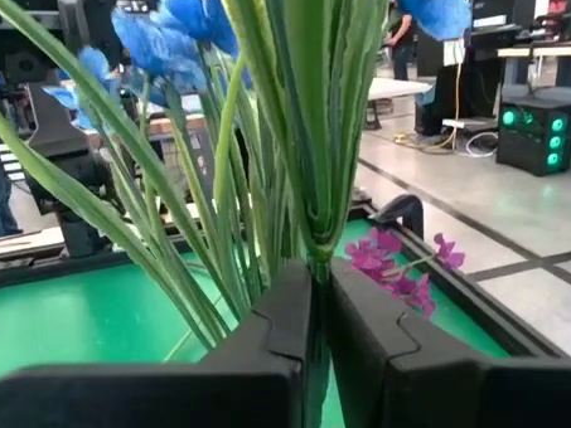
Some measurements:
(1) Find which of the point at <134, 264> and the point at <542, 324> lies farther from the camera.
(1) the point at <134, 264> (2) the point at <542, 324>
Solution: 2
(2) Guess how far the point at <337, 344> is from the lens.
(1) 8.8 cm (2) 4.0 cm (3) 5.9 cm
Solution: 1
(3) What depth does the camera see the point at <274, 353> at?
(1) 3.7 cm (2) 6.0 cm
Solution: 2
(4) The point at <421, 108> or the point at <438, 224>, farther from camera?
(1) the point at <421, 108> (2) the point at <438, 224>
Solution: 1
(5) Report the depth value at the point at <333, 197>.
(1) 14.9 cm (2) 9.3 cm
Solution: 2
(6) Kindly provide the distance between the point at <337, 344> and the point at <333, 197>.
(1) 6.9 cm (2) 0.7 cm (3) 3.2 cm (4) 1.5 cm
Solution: 3
